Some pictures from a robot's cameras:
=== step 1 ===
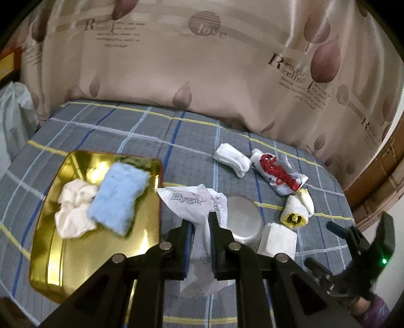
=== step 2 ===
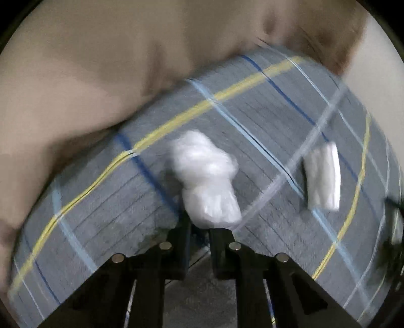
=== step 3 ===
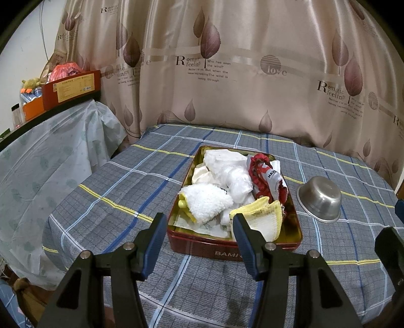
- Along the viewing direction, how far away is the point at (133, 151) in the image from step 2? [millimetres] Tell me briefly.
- Approximately 132 mm.
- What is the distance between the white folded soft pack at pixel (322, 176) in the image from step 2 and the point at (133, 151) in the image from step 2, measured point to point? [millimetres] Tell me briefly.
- Approximately 182 mm.
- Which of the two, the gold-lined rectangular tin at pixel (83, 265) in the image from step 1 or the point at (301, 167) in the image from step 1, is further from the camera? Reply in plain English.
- The point at (301, 167) in the image from step 1, I'd say.
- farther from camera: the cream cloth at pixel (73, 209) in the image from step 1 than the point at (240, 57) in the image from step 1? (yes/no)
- No
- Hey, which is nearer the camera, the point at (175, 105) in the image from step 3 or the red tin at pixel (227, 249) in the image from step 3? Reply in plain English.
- Closer: the red tin at pixel (227, 249) in the image from step 3
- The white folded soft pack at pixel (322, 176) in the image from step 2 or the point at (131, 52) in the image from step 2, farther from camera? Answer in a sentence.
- The white folded soft pack at pixel (322, 176) in the image from step 2 is the more distant one.
